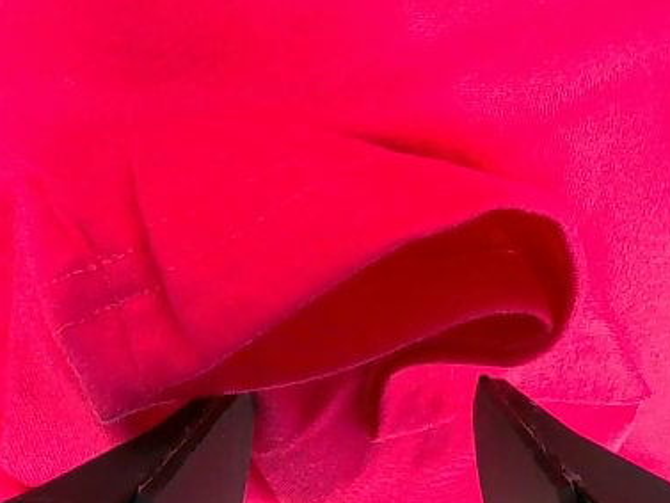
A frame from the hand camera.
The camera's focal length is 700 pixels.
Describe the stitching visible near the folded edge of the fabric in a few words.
two roughly parallel stitched lines
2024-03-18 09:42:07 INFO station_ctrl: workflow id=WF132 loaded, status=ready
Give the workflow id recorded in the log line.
WF132
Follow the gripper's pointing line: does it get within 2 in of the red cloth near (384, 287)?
yes
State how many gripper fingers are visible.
two gripper fingers
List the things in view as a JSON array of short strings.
["pinkish-red fabric", "black gripper fingers"]
